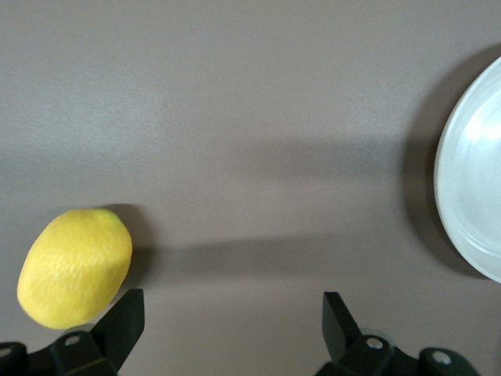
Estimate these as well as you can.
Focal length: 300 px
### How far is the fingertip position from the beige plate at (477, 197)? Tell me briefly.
About 216 millimetres.

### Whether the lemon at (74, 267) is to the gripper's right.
no

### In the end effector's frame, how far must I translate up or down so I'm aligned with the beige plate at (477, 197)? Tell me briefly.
It's 51 millimetres up in the gripper's frame.

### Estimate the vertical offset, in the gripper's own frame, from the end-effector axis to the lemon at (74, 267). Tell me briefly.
Looks like 12 millimetres up.

